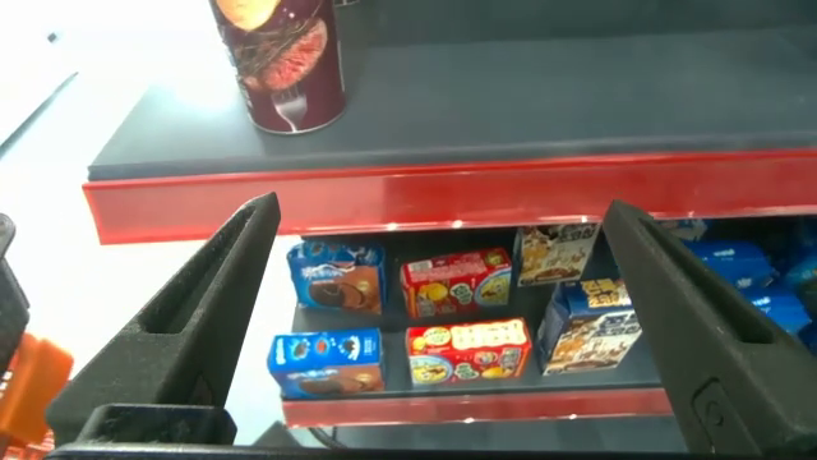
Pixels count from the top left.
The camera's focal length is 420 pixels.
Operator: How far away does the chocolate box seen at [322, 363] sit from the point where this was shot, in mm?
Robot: Approximately 491 millimeters.
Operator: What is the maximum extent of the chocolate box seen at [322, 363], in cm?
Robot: Approximately 13.3 centimeters.
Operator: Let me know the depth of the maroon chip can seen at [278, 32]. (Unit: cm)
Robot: Approximately 21.7 centimeters.
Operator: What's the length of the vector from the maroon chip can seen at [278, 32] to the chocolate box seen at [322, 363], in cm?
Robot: Approximately 37.7 centimeters.
